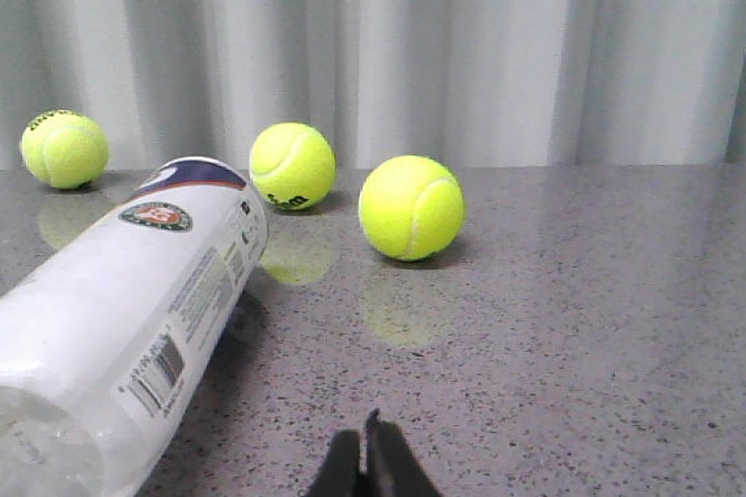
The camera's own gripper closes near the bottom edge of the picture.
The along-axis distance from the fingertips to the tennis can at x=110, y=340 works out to 8.4 cm.
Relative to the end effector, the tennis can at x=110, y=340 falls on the left.
